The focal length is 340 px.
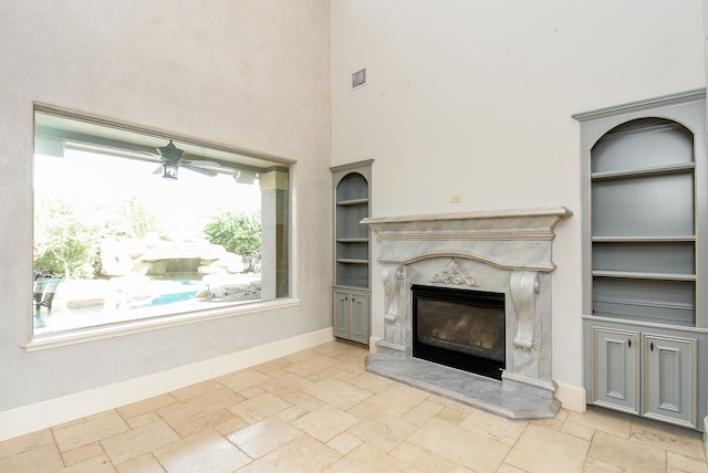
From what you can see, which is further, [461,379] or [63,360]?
[461,379]

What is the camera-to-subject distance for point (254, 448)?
224 cm

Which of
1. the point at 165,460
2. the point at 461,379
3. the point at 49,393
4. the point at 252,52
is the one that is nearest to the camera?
the point at 165,460

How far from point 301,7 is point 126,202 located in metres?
3.19

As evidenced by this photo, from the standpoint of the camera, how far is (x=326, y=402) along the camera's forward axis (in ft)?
9.41

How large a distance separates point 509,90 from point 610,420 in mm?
2826

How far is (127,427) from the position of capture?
8.21ft

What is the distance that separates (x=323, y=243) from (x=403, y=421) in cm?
249

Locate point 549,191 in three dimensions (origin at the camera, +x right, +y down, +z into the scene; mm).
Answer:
(1648, -378, 2863)

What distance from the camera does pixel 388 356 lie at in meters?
3.77

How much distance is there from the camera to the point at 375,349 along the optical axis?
4.08 metres

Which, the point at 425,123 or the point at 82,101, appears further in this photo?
the point at 425,123

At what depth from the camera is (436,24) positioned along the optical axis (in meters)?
3.58

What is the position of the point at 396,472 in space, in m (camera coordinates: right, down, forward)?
(0.25, 1.39, 2.00)

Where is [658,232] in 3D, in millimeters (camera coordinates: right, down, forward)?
(2289, -29, 2549)

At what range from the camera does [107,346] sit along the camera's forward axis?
2.78 metres

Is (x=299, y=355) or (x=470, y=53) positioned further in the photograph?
(x=299, y=355)

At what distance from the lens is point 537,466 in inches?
80.1

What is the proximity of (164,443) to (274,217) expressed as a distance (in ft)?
8.36

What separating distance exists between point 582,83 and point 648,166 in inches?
32.2

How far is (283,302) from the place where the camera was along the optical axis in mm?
4125

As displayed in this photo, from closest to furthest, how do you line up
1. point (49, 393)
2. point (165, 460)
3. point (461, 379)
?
point (165, 460) → point (49, 393) → point (461, 379)

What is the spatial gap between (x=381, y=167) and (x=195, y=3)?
2476 mm
